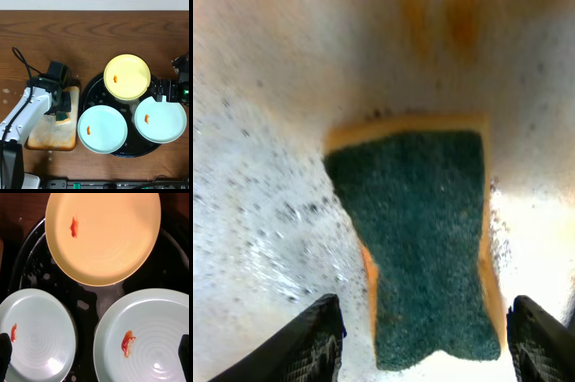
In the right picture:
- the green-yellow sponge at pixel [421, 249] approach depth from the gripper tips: 0.022m
